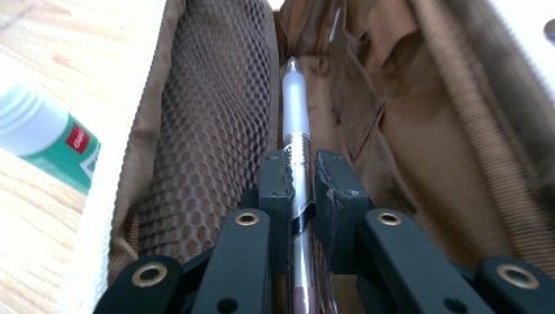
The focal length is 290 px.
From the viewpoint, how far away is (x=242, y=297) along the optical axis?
4.8 cm

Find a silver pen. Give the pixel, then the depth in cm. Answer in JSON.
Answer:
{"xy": [296, 104], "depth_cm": 13.9}

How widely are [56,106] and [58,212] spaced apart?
98mm

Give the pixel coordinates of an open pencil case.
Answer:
[216, 123]

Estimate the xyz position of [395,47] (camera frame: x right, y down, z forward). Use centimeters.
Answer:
(4.2, -3.9, 10.1)

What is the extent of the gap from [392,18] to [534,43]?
0.615ft

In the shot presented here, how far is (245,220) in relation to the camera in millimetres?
71

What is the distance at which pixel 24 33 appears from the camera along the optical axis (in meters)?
0.269

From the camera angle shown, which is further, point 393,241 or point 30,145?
point 30,145

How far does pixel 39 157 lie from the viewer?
0.358ft

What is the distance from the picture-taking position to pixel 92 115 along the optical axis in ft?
0.689

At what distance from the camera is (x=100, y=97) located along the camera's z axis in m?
0.219

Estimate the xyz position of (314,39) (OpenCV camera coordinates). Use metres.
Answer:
(0.026, -0.079, 0.192)

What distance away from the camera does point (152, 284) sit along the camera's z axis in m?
0.053

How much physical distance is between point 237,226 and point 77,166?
96 millimetres

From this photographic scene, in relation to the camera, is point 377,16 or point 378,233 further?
point 377,16

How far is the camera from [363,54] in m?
0.124

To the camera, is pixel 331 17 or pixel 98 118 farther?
pixel 98 118

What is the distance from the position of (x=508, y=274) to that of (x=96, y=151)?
14.9 cm
